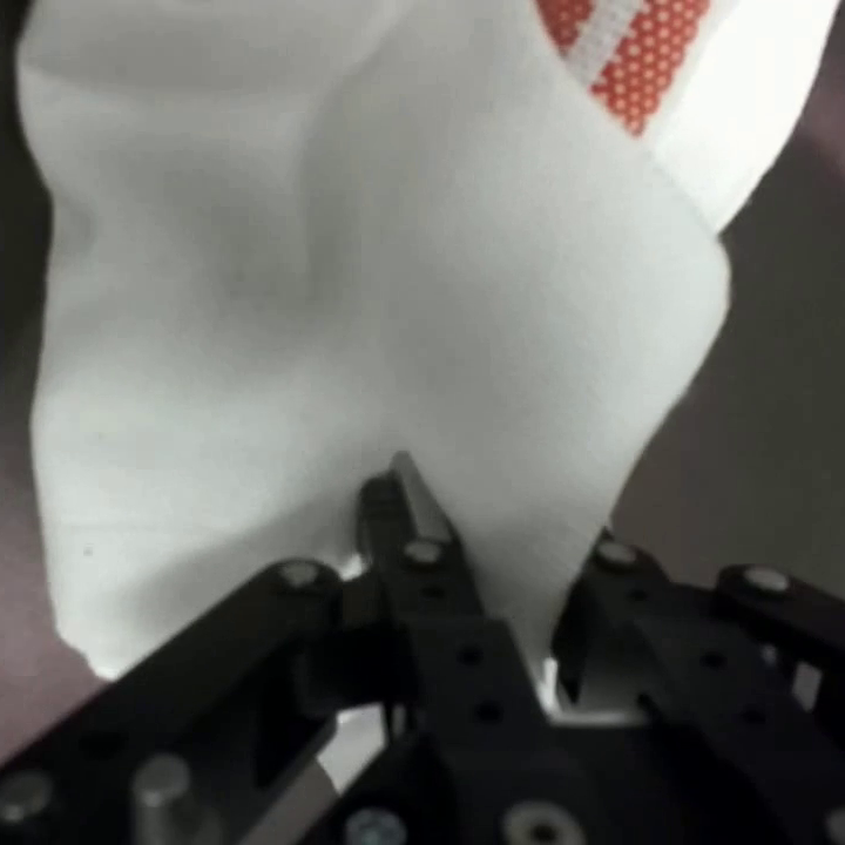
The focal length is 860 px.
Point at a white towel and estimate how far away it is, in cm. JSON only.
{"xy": [385, 256], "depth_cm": 13.8}
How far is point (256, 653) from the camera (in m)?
0.103
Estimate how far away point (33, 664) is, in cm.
17.7
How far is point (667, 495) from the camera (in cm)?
19.8
